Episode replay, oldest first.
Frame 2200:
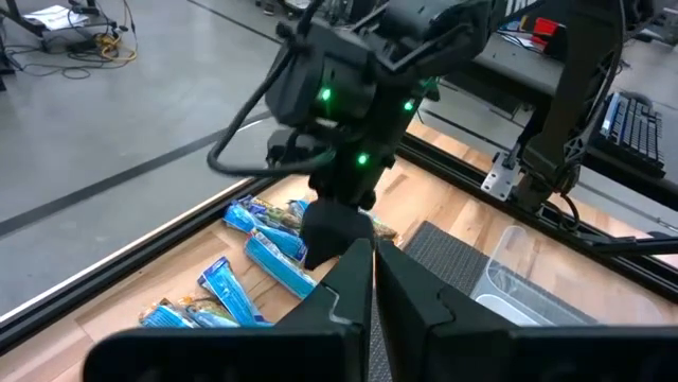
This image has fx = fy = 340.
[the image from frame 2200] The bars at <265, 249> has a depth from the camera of 42.9cm.
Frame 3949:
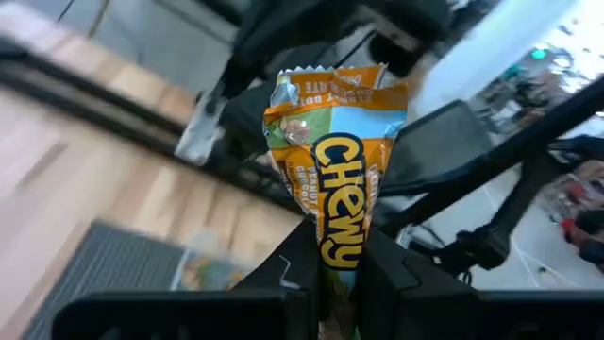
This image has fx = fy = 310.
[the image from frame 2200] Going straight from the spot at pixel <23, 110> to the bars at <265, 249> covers 223.8cm.
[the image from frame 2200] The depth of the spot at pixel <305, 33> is 24.8cm.
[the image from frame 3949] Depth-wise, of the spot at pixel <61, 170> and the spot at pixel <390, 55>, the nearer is the spot at pixel <390, 55>.
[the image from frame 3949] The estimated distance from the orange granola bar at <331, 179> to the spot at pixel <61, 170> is 44.4cm.
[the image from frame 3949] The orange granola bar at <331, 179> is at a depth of 7.6cm.
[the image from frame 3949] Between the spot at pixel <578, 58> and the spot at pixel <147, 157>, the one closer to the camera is the spot at pixel <147, 157>.
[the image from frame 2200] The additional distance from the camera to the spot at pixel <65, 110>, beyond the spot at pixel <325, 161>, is 163.2cm.
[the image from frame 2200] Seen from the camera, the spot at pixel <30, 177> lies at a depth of 152.1cm.
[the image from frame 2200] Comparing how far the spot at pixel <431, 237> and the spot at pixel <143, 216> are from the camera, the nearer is the spot at pixel <431, 237>.
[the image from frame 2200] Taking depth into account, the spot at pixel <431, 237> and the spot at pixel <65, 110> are 226.5cm apart.
